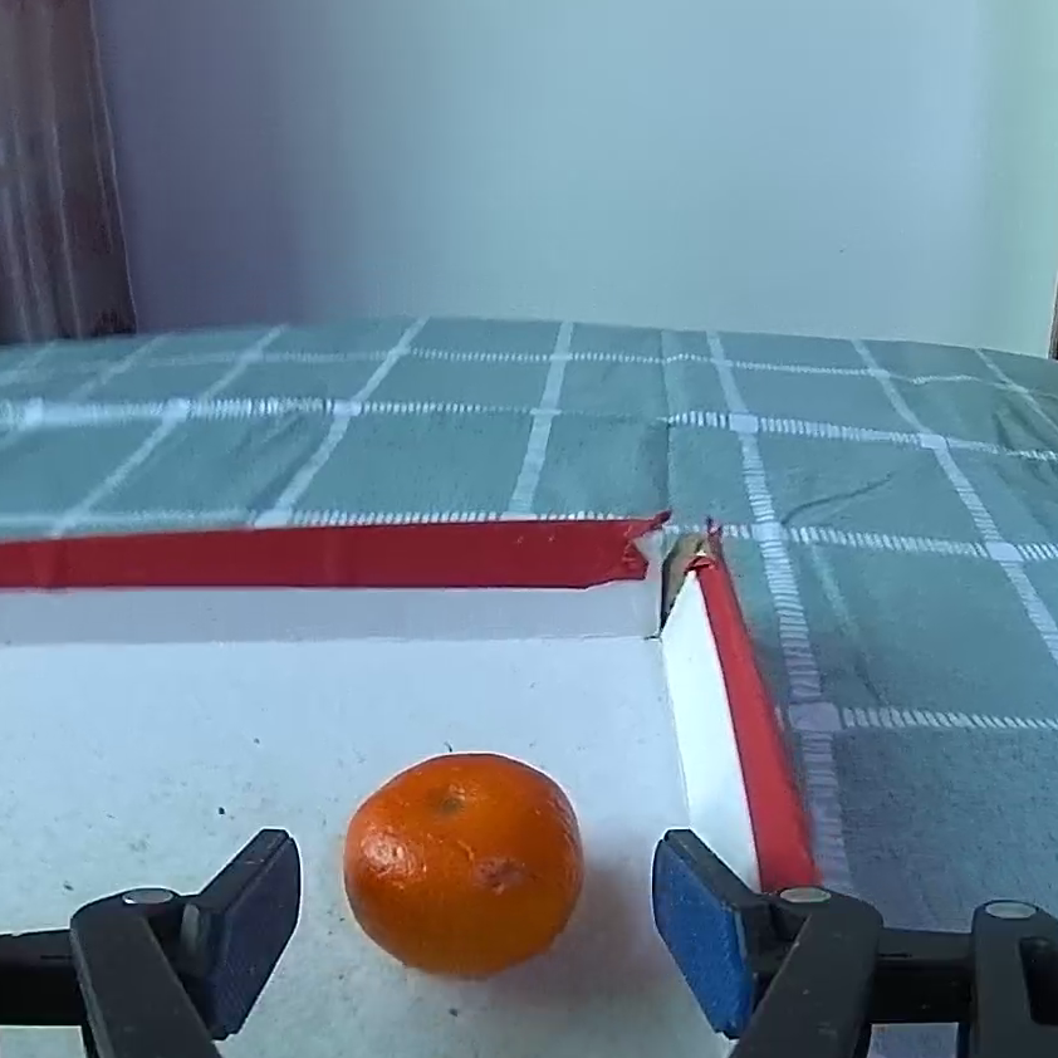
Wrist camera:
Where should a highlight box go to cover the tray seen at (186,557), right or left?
Left

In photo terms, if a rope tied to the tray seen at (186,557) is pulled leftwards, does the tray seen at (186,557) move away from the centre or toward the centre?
Away from the centre

